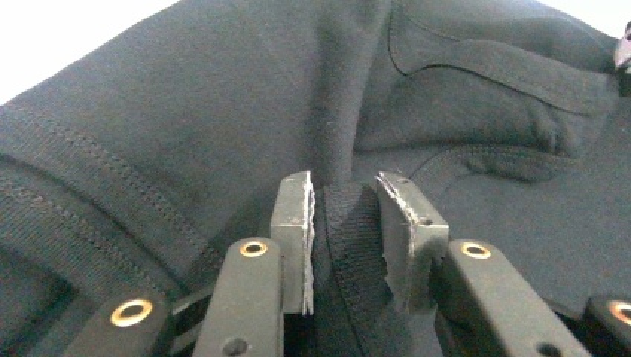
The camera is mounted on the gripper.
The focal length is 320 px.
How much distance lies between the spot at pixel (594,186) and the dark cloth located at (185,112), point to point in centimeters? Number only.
18.6
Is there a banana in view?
No, there is no banana in view.
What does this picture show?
A robot gripper is positioned over a rumpled dark piece of fabric with stitched seams, against a pale background.
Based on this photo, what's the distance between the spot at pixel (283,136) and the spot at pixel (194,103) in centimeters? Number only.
3.6
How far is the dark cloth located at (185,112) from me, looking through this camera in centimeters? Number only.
12.1
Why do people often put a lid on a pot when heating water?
A lid keeps the heat in, so the water boils sooner.
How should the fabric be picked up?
Pinch a fold and lift gently.
